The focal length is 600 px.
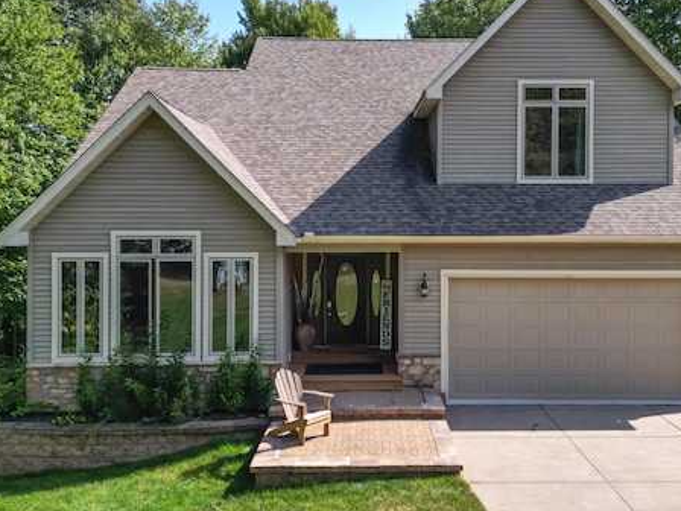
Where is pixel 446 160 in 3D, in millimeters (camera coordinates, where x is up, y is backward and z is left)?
(1789, -11098, -1993)

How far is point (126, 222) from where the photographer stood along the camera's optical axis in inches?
380

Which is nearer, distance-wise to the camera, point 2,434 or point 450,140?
point 2,434

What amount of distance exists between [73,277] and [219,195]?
8.47 feet

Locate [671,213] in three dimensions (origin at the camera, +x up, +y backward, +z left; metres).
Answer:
(0.73, -10.17, -5.82)

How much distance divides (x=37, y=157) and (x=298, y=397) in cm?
1180

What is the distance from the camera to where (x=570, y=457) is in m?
8.05

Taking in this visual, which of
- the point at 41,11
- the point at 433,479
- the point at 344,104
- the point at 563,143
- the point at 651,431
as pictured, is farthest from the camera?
the point at 41,11

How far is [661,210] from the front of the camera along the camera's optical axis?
403 inches

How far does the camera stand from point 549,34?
1071 centimetres

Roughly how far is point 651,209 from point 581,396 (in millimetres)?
3558

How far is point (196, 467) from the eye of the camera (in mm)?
8260

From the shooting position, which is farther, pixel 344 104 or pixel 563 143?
pixel 344 104

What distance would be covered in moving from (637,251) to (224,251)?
7.08 m

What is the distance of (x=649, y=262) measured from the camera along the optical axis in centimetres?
1022

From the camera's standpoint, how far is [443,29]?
26357mm

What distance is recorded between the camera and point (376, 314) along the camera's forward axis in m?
13.0

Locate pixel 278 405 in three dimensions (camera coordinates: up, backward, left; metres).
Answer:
(-2.29, -9.46, 0.93)

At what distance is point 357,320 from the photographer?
42.9 feet

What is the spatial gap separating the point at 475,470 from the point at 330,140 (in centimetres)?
721

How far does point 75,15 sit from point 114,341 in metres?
26.0

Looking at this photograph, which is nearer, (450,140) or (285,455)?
(285,455)

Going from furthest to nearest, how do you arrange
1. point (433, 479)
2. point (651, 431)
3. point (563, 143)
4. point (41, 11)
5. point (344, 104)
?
point (41, 11) > point (344, 104) > point (563, 143) > point (651, 431) > point (433, 479)
